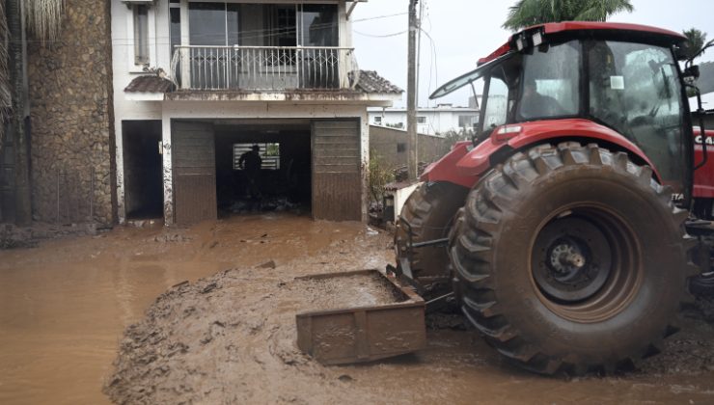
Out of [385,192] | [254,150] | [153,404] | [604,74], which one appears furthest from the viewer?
[254,150]

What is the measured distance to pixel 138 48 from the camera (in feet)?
40.1

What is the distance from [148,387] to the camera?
3520 mm

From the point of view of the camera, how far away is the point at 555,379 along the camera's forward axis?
3406 mm

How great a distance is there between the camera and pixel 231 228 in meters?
11.6

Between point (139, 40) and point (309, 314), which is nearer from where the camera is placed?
point (309, 314)

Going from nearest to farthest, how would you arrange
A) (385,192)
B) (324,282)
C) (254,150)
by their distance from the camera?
(324,282), (385,192), (254,150)

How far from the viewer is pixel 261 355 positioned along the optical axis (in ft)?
12.3

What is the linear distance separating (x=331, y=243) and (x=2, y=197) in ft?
23.9

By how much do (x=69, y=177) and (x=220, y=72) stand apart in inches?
160

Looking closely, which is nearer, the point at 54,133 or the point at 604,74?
the point at 604,74

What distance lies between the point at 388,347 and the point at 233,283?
306 cm

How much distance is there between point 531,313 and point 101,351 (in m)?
3.59

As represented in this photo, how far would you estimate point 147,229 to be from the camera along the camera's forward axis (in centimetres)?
1188

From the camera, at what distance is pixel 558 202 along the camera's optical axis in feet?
11.2

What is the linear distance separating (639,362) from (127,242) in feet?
32.0

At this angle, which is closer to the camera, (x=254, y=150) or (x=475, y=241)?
(x=475, y=241)

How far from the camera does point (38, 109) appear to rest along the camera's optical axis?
11469 millimetres

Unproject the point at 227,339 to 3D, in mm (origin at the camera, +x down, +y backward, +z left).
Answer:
(1067, -4082, 1008)

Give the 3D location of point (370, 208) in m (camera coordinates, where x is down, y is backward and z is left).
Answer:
(0.15, -12.95, -0.32)

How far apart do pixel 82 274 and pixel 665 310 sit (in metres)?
7.93

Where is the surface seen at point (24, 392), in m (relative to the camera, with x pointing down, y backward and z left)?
(1.35, -3.71, 2.35)

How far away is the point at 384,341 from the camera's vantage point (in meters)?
3.58
